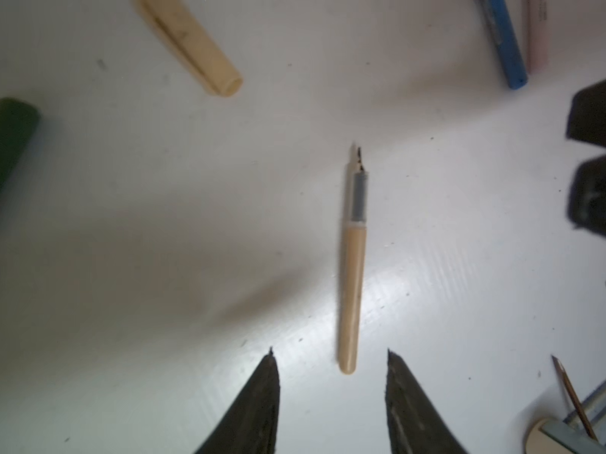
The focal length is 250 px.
If the arm must stay on the far side of the pink pen at column 537, row 35 from the tan pen at column 352, row 275, which side of the pink pen at column 537, row 35 should it be on, left or right? Answer: right
Listing the pink pen at column 537, row 35 and the tan pen at column 352, row 275 by position from left to right, someone accidentally reversed the order. Which ended up last, the pink pen at column 537, row 35 or the tan pen at column 352, row 275? Answer: the tan pen
